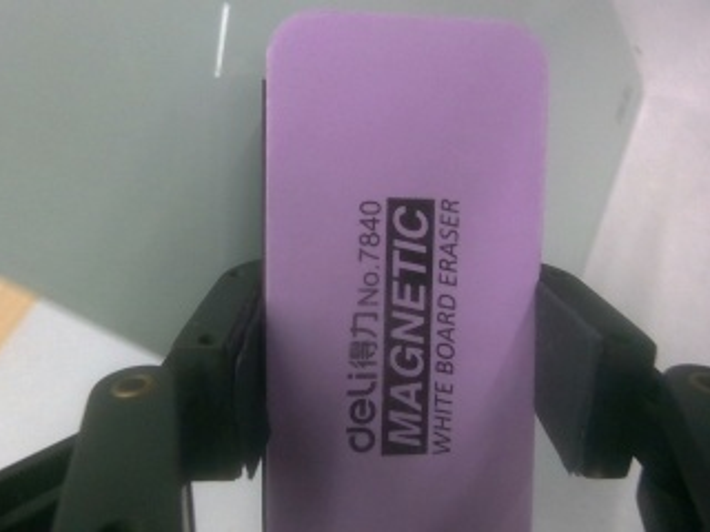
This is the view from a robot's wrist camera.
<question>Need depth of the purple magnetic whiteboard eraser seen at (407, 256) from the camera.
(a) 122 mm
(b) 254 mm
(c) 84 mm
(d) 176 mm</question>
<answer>c</answer>
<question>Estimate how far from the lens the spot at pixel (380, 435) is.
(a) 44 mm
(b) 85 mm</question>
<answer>b</answer>
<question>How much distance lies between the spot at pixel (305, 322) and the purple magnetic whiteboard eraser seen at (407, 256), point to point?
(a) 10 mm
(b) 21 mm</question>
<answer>b</answer>
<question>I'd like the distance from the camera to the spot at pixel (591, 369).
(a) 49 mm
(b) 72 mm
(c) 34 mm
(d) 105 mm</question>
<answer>b</answer>
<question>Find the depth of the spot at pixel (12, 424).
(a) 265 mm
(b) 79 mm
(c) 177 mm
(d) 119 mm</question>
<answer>a</answer>
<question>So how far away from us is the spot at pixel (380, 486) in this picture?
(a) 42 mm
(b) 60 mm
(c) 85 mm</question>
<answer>c</answer>
